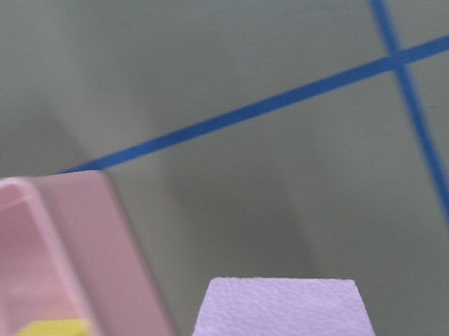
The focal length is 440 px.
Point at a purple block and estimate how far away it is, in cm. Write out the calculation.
Pixel: (261, 325)
Endpoints: (196, 324), (371, 324)
Span in the image = 371 - 196 = 175 px
True span: about 4.6 cm
Depth = focal length * true span / span in the image = 440 * 4.6 / 175 = 11.6 cm
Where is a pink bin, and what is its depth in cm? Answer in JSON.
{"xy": [41, 248], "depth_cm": 37.4}
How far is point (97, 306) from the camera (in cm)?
28.5
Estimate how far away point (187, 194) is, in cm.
34.6
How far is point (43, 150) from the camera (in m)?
0.37
